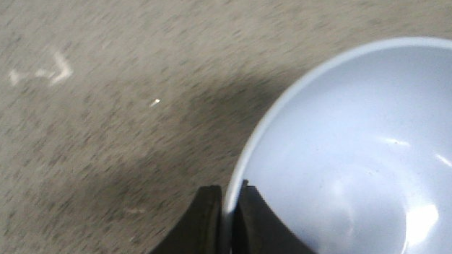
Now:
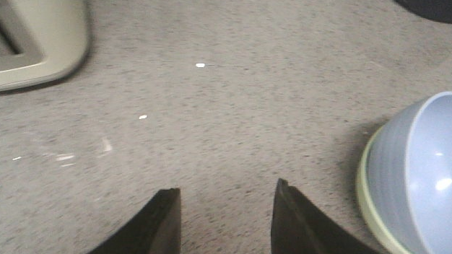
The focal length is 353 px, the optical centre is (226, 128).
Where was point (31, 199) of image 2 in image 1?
out of view
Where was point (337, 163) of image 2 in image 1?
hidden
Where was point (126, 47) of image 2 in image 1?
out of view
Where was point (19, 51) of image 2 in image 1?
out of view
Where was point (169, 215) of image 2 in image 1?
on the gripper
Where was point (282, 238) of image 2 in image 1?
on the gripper
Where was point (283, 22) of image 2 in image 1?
out of view
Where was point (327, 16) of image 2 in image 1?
out of view
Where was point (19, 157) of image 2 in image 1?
out of view
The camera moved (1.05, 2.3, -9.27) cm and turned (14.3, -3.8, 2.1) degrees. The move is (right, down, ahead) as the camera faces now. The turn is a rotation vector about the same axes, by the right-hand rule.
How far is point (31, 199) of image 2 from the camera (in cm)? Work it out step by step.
Match in image 1: out of view, so can't triangulate
Depth by eye ≈ 29.9 cm
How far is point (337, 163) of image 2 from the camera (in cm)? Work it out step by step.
Match in image 1: hidden, so can't triangulate
Depth by eye ≈ 33.9 cm
